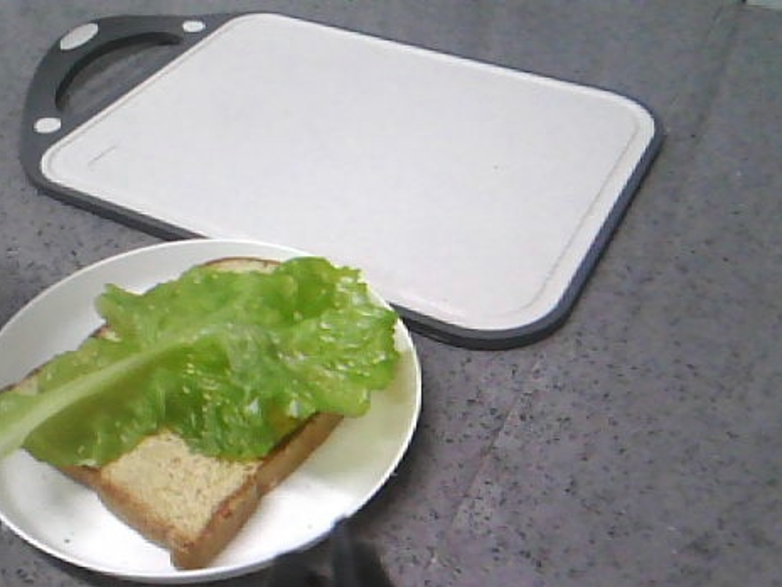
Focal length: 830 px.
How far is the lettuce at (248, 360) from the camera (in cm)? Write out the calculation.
True span ≈ 14.2 cm
Endpoints: (34, 379), (395, 347)
Span in the image = √((395 - 34)² + (379 - 347)²) = 362 px
Depth = focal length · true span / span in the image = 830 · 14.2 / 362 = 32.6 cm
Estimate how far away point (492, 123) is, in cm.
48.8
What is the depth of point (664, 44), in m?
0.566
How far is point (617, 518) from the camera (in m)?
0.314
